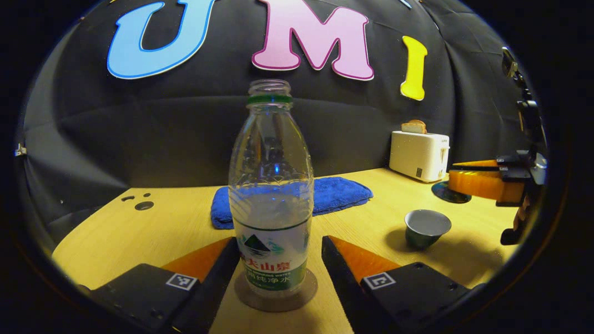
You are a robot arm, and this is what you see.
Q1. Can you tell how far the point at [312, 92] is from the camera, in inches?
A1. Approximately 15.2 inches.

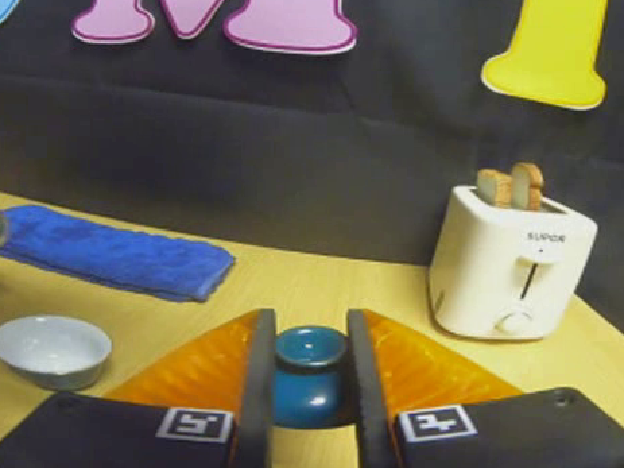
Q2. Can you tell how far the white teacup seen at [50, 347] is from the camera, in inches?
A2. Approximately 9.6 inches.

